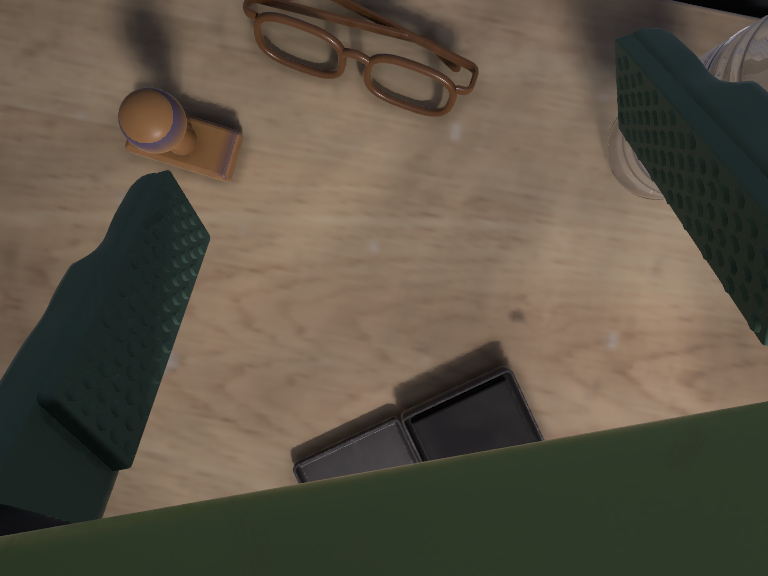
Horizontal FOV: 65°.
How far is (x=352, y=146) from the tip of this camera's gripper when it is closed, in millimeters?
227

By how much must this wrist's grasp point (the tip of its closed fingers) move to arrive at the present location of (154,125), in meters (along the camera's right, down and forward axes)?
(-0.112, -0.045, 0.144)

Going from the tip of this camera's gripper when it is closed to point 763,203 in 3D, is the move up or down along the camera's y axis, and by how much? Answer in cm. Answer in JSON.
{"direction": "down", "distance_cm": 2.2}

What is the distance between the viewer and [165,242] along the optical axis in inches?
5.32

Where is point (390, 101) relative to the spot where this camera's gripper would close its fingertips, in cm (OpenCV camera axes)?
(0.3, -7.8, 21.4)

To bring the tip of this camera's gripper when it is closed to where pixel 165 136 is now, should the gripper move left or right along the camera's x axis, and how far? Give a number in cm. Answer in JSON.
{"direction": "left", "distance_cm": 10.8}

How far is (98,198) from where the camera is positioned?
36.1cm

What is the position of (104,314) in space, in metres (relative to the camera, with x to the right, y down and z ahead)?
(-0.051, 0.005, 0.109)

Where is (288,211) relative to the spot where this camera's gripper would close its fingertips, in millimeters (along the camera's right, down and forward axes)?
(-59, -14, 220)

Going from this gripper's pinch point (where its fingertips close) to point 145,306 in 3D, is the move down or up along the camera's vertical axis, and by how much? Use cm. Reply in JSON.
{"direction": "down", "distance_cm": 3.7}

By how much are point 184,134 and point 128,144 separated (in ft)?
0.20

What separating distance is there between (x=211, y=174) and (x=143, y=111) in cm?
6.6

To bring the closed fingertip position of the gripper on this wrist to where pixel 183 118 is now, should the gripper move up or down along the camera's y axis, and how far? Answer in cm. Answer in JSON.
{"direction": "up", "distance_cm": 5.2}

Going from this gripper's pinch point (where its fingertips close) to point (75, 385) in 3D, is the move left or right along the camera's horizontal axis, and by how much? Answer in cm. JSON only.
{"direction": "left", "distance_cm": 5.2}

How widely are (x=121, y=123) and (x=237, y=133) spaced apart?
0.07m

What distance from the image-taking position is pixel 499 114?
14.29 inches

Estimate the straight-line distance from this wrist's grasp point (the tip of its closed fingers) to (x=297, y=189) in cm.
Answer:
22.8

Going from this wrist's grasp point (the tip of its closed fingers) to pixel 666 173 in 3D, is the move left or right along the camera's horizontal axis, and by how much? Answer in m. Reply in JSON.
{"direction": "right", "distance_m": 0.051}

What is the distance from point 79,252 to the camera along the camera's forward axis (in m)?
0.36

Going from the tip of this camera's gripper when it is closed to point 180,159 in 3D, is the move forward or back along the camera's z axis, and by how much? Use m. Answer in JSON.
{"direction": "forward", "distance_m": 0.202}
